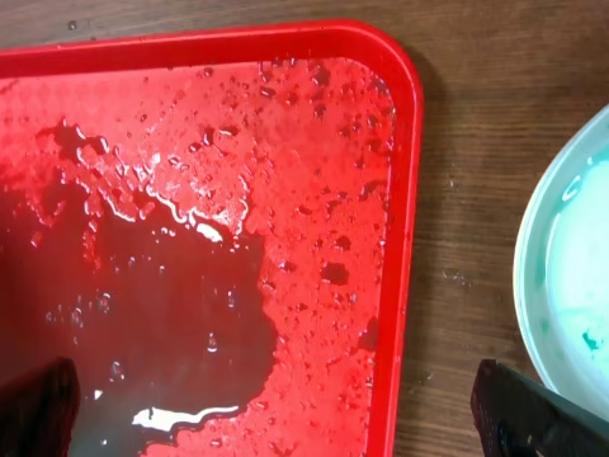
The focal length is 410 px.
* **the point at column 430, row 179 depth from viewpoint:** 22 cm
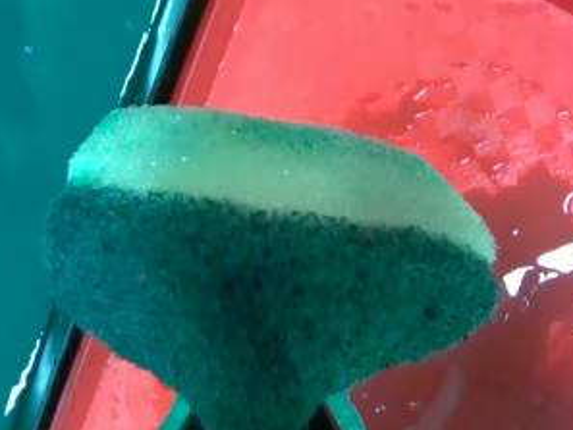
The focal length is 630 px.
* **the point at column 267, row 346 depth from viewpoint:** 7 cm
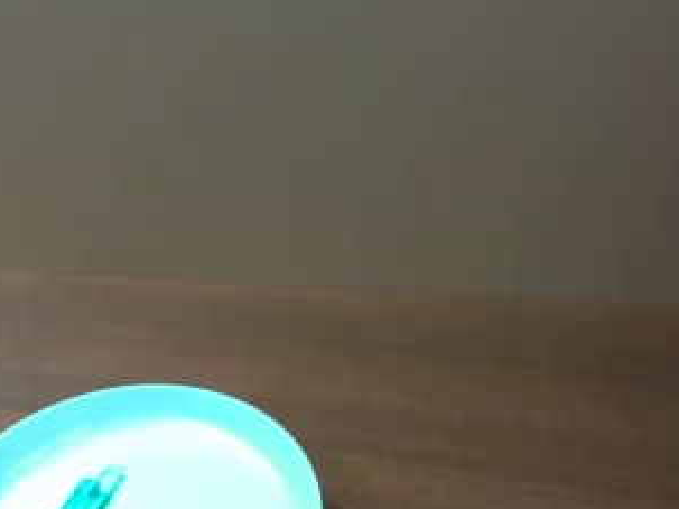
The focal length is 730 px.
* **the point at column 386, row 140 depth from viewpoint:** 59 cm
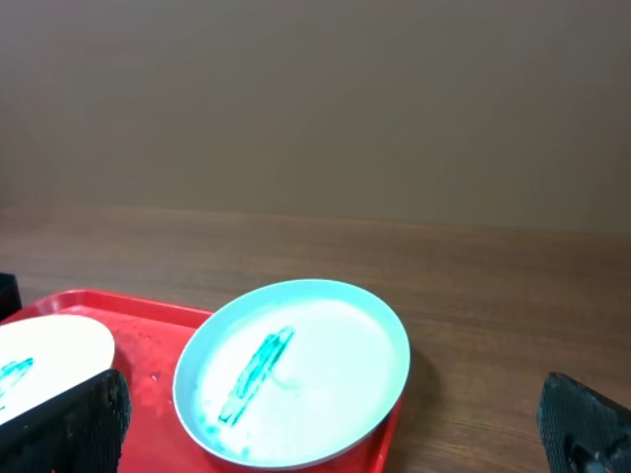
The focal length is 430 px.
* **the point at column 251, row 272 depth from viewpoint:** 53 cm
